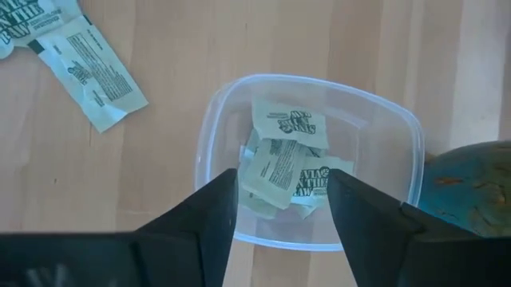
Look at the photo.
Input: The green-and-white packet at pixel (x=272, y=174) is the target. Which way does the small white packet at pixel (x=73, y=49) have to move in the image to reach it, right or left?
Output: right
Input: Does the green-and-white packet at pixel (x=272, y=174) span less than 0.65 in in width? Yes or no?
Output: no
Input: With the small white packet at pixel (x=73, y=49) as the reference, is the green-and-white packet at pixel (x=272, y=174) down or up on screen?
Output: down
Input: Is the small white packet at pixel (x=73, y=49) too wide to fit between gripper fingers opened all the way to 3.4 in? Yes or no?
Output: no
